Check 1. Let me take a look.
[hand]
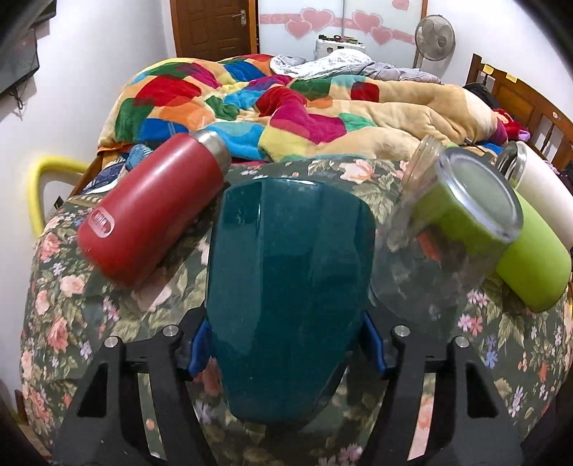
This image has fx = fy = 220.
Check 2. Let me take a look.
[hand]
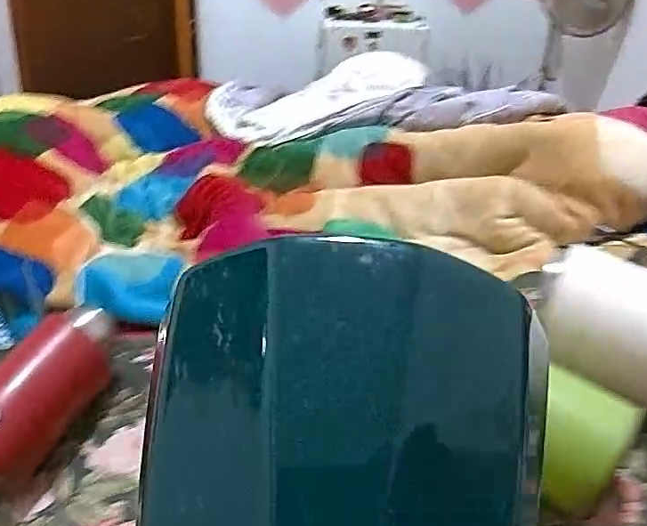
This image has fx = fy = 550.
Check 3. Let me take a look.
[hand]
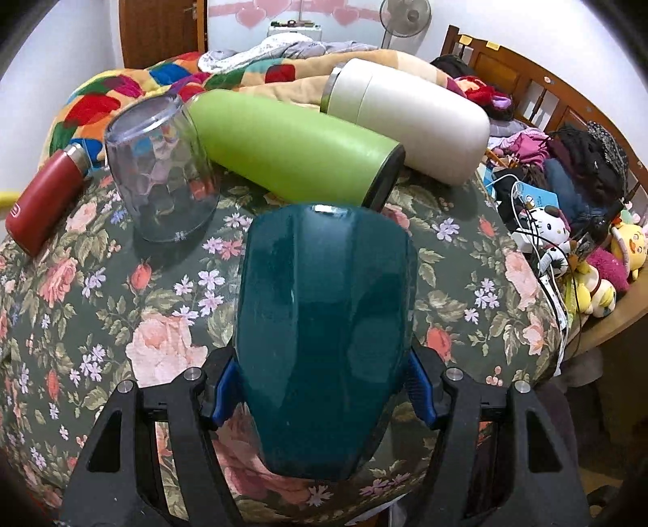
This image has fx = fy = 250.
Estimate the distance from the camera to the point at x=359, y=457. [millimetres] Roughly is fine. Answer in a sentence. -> The camera is separated from the point at x=359, y=457 by 68 mm.
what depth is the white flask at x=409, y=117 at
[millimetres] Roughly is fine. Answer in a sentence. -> From the look of it, the white flask at x=409, y=117 is 158 mm from the camera.
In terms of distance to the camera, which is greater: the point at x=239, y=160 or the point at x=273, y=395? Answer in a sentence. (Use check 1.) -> Given the point at x=239, y=160 and the point at x=273, y=395, the farther one from the lens is the point at x=239, y=160.
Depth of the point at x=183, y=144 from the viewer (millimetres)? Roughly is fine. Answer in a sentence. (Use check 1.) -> Along the camera's viewing axis, the point at x=183, y=144 is 130 mm out.
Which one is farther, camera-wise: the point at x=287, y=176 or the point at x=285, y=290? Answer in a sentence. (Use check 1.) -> When the point at x=287, y=176 and the point at x=285, y=290 are compared by camera distance, the farther is the point at x=287, y=176.
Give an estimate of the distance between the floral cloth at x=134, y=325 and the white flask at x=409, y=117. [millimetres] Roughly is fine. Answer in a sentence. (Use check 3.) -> Measured in 3D, the distance from the floral cloth at x=134, y=325 to the white flask at x=409, y=117 is 235 mm.
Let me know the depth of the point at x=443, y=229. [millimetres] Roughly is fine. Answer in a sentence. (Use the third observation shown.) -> The camera is separated from the point at x=443, y=229 by 179 mm.
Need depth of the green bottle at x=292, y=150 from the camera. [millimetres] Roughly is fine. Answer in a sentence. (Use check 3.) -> From the look of it, the green bottle at x=292, y=150 is 129 mm from the camera.
